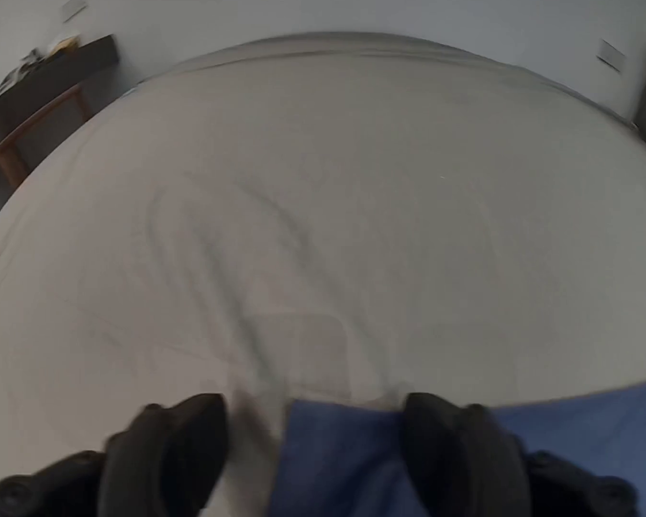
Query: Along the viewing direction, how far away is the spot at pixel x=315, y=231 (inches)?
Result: I'd say 6.3 in.
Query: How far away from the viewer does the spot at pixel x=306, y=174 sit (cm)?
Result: About 19.7 cm.
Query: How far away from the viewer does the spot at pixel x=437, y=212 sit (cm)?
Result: Its depth is about 16.7 cm.
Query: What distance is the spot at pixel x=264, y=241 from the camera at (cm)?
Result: The depth is 15.7 cm.
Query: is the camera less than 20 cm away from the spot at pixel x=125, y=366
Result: Yes.
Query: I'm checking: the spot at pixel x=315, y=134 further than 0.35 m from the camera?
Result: No.
